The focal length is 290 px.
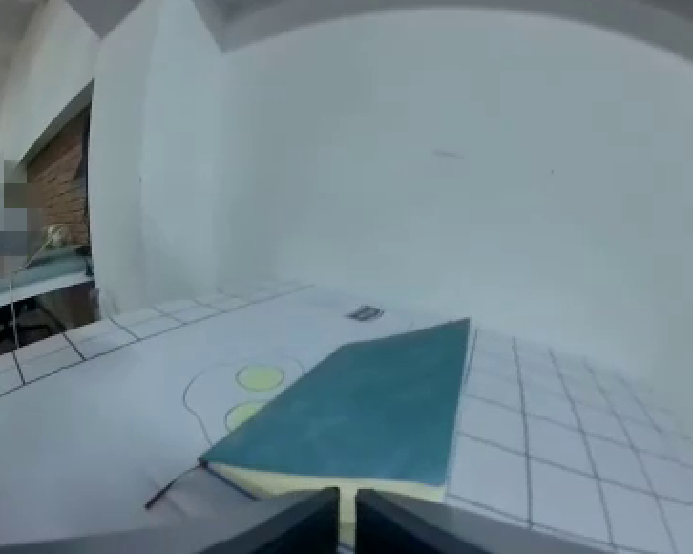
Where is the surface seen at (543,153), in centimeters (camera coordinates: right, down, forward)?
(30.5, -20.9, 40.7)

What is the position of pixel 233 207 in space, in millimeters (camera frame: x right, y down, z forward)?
(-276, -179, 703)

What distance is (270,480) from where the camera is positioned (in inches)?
5.70

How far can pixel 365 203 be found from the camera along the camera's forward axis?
552mm

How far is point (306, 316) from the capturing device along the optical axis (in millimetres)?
442

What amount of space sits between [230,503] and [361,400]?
14.0 cm

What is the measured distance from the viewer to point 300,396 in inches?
9.23

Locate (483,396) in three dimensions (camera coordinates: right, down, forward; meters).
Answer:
(0.151, 0.124, 0.274)

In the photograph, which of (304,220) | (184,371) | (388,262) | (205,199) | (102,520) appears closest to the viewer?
(102,520)

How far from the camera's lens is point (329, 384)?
0.841 feet

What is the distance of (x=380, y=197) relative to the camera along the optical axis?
1.762ft

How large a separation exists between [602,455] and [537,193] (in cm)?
38.5

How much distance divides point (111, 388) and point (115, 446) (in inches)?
3.10

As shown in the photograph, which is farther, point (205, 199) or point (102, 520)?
point (205, 199)

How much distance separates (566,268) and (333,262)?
427mm

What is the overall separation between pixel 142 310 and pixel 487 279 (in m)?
0.56

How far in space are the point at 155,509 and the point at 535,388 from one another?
0.40 m

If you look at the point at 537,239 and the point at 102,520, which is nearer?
the point at 102,520

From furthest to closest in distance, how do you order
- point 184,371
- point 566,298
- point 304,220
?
point 304,220, point 566,298, point 184,371

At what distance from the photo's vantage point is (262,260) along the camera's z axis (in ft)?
2.24

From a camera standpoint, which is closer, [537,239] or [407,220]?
[537,239]

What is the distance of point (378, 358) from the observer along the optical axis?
32.1cm

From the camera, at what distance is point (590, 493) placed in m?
0.14
